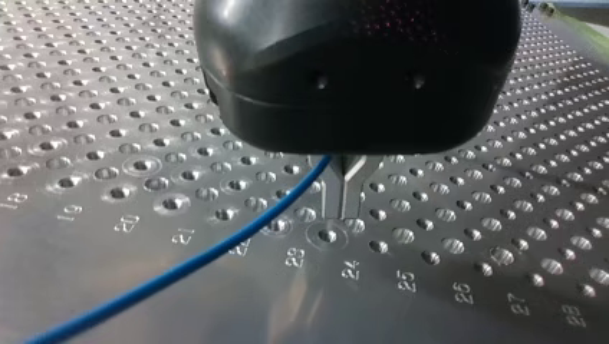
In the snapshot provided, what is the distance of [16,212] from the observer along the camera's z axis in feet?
0.487

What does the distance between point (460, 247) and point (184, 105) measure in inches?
6.03

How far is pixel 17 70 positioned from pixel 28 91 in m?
0.026

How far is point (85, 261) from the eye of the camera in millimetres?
137

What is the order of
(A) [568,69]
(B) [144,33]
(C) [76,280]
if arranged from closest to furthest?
(C) [76,280] → (B) [144,33] → (A) [568,69]

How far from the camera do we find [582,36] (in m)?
0.555

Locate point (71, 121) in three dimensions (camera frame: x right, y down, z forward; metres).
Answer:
(-0.109, -0.030, 0.200)

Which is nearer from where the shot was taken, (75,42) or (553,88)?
(75,42)

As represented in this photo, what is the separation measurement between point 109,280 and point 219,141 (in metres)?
0.091

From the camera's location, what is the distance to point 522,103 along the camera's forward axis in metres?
0.316

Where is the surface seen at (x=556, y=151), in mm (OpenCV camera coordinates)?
(148, -21, 262)

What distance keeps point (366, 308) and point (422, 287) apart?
25 millimetres

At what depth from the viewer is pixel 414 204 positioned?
0.192m

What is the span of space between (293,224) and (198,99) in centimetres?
10.9

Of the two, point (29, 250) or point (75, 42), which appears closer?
point (29, 250)

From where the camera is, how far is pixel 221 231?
0.158 metres

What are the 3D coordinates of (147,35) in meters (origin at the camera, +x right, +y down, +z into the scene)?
(-0.112, -0.105, 0.304)

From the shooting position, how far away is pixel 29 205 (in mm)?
152

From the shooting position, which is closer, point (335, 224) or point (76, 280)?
point (76, 280)

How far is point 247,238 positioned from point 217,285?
2.3 cm

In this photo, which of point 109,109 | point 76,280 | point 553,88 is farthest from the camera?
point 553,88

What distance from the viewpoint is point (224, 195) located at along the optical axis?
17.5 cm

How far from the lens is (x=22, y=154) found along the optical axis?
17.5 cm
